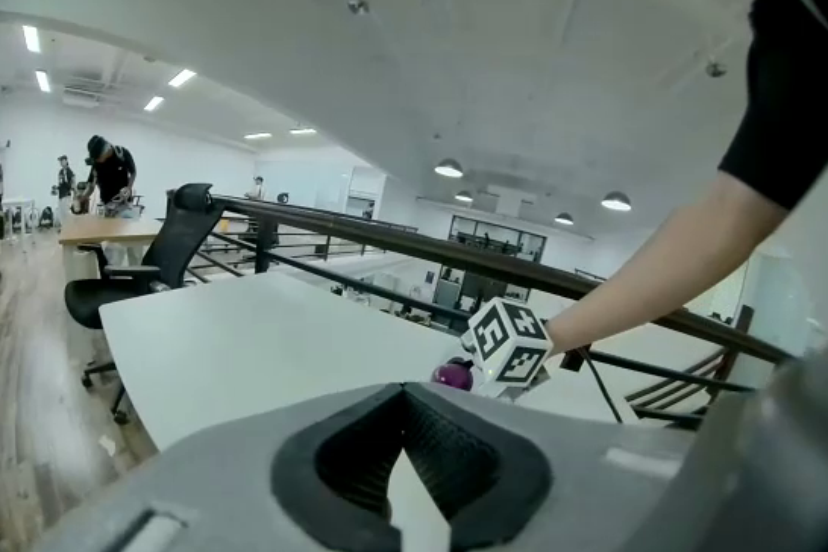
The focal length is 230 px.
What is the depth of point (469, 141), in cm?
446.5
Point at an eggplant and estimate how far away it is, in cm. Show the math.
Pixel: (449, 378)
Endpoints: (436, 367), (472, 376)
Size in pixels = √((472 − 436)² + (376 − 367)²) = 37 px
Real size ≈ 5.2 cm
Depth = focal length × real size ÷ size in pixels = 230 × 5.2 ÷ 37 = 32.3 cm
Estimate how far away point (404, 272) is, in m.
8.551
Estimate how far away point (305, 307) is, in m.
0.643
